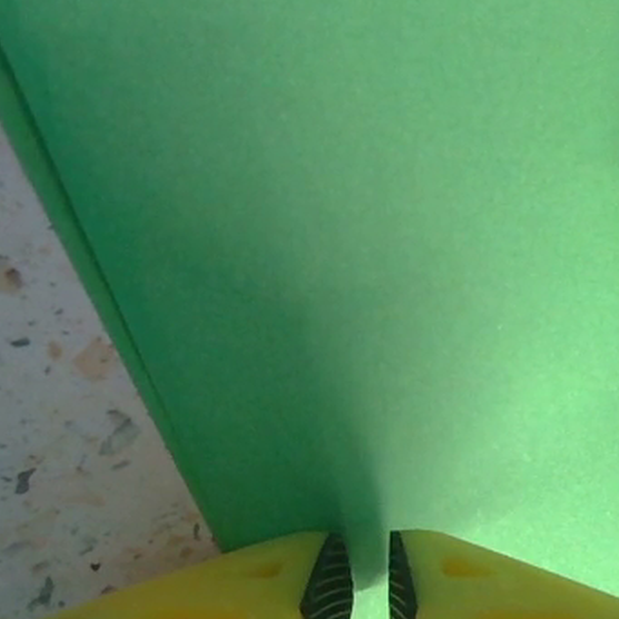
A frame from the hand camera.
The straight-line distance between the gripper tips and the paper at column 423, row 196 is 49mm.
